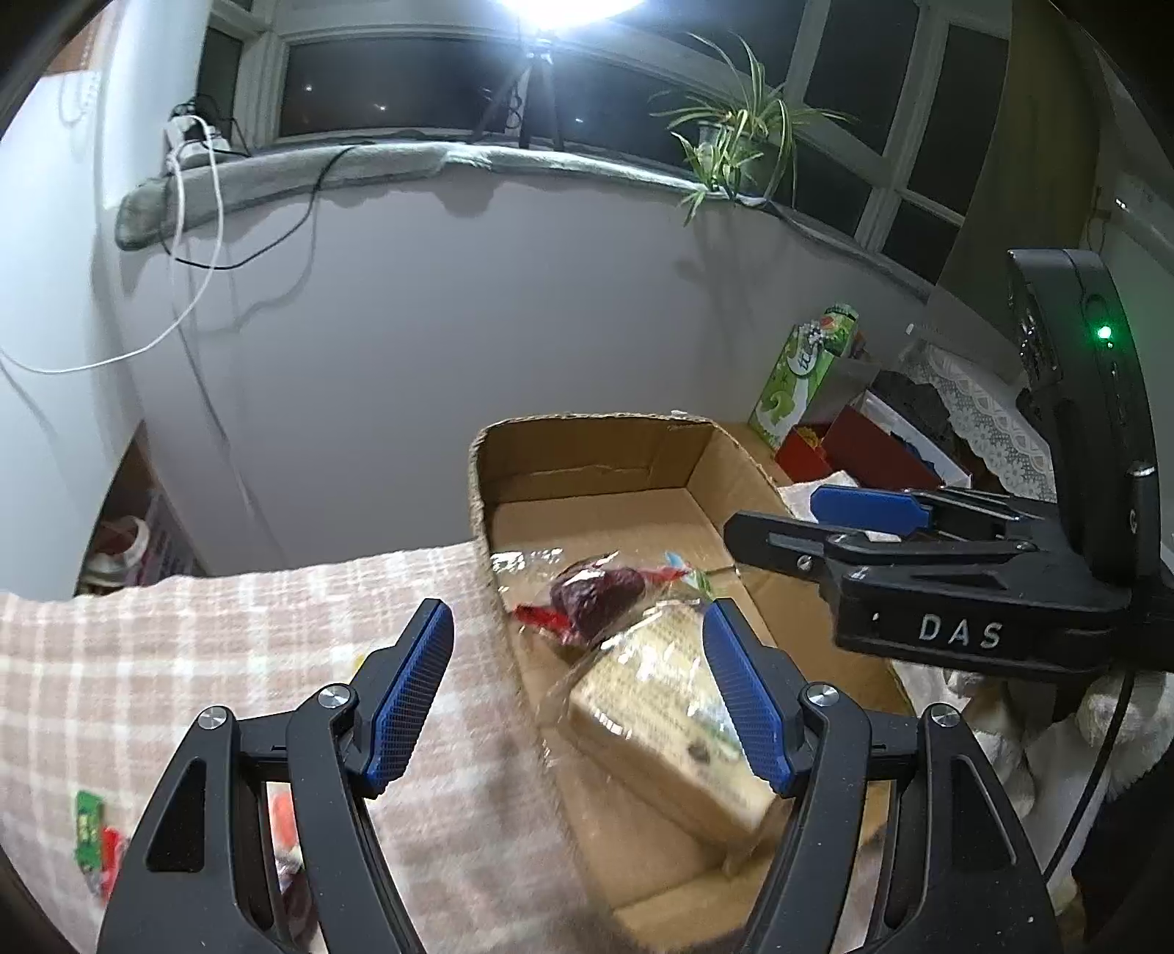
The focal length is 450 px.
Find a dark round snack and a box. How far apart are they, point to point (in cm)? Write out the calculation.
Dark round snack: pixel (588, 594), depth ≈ 19.6 cm
Box: pixel (633, 485), depth ≈ 30.7 cm
Difference across the image ≈ 5.9 cm
Depth difference = 30.7 − 19.6 = 11.1 cm
Straight-line distance = √(difference across the image² + depth difference²) = √(5.9² + 11.1²) = 12.6 cm
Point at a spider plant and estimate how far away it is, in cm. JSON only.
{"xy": [752, 124], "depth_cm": 41.9}
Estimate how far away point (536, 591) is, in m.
0.24
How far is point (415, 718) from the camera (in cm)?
8.3
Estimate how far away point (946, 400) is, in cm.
85.3
